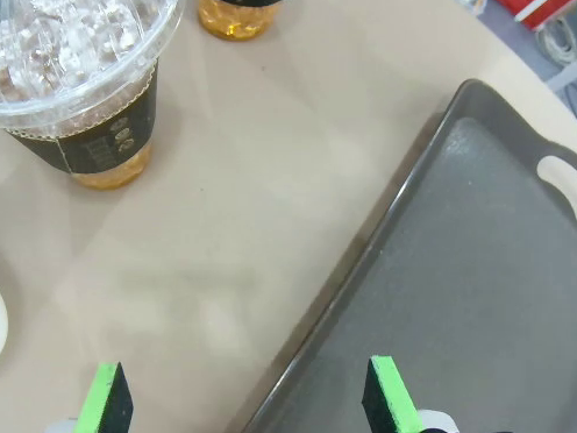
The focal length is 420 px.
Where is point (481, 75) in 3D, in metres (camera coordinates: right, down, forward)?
(0.172, -0.129, 0.338)

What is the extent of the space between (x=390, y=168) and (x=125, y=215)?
0.593 ft

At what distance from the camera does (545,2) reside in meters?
1.59

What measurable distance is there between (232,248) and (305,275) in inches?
1.91

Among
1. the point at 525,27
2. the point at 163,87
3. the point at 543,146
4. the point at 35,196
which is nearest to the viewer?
the point at 35,196

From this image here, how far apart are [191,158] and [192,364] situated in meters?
0.12

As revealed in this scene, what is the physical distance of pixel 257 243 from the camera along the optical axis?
25.7 centimetres

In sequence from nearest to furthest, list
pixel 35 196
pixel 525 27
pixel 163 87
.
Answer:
1. pixel 35 196
2. pixel 163 87
3. pixel 525 27

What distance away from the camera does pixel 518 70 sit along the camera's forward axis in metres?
0.35

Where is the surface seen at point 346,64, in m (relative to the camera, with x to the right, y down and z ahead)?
(0.043, -0.114, 0.302)

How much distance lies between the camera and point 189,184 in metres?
0.26

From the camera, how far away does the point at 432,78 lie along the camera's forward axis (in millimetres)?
321

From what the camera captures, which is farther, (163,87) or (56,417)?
(163,87)

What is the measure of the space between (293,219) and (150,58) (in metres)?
0.16

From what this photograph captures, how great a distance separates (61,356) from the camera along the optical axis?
0.21 metres

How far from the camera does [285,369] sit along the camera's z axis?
23.3 centimetres

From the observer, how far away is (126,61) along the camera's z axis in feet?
0.35

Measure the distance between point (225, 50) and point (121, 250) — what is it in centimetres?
15.3

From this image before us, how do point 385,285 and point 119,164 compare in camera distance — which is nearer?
point 119,164

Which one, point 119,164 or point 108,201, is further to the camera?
point 108,201

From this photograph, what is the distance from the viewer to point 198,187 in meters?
0.26

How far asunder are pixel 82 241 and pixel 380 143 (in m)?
0.21

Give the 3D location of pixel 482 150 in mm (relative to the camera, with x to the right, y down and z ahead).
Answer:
(156, -55, 314)
